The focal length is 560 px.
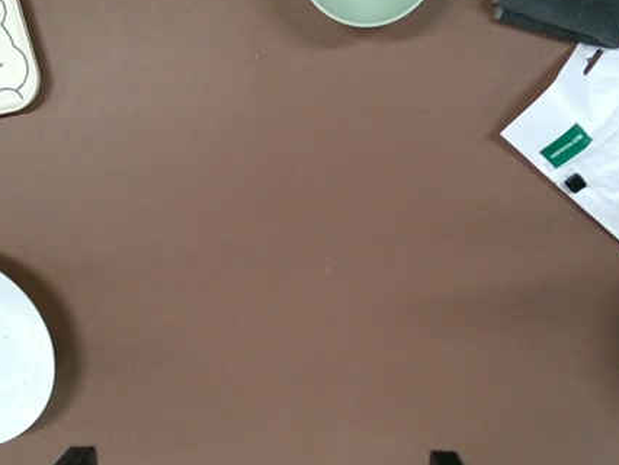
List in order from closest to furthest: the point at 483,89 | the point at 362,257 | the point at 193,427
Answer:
the point at 483,89, the point at 362,257, the point at 193,427

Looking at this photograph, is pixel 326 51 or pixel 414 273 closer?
pixel 326 51

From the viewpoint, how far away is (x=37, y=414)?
0.58 meters

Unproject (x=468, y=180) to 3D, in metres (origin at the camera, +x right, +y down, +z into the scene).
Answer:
(0.153, -0.049, 0.543)

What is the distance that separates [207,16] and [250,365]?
348 mm

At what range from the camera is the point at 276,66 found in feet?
1.74

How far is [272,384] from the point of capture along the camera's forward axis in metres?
0.60

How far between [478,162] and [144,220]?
333mm

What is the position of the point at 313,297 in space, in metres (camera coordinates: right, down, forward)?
(0.004, 0.067, 0.575)

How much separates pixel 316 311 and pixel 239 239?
108 millimetres

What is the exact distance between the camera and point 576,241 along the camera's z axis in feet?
1.81

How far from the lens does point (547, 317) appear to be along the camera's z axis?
567 mm

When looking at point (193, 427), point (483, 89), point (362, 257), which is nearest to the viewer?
point (483, 89)

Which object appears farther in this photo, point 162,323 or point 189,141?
point 162,323

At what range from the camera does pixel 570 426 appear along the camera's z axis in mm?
591

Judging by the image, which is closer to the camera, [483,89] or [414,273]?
[483,89]

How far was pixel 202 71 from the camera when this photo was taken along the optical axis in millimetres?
534

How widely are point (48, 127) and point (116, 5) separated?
135mm

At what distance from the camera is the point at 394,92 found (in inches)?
20.87

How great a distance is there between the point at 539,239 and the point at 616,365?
16.2 centimetres

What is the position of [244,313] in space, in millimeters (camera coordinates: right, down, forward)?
(-67, 84, 582)

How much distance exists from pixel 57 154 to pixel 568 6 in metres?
0.49

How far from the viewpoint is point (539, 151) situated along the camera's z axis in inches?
20.69
